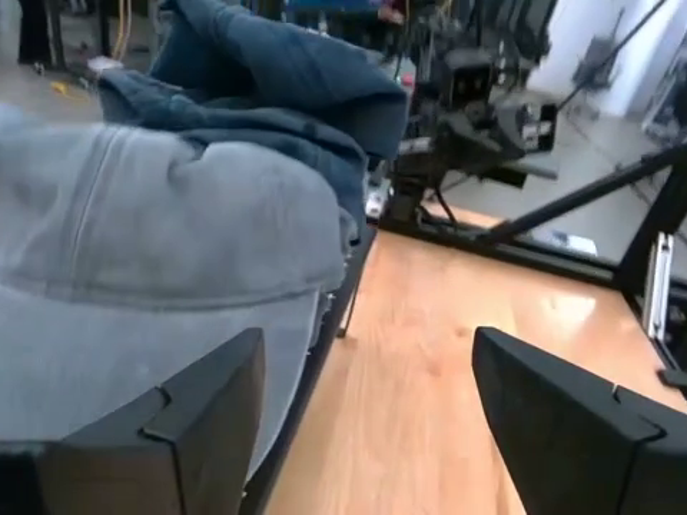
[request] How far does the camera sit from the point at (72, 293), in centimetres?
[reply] 16.9 cm
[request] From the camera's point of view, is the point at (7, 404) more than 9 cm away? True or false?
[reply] true
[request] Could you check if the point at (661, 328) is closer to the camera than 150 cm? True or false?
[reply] true
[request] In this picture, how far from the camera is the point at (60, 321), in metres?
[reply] 0.163 m
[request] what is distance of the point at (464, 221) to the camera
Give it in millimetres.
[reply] 819 mm
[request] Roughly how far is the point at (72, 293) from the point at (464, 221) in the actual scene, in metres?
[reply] 0.725 m
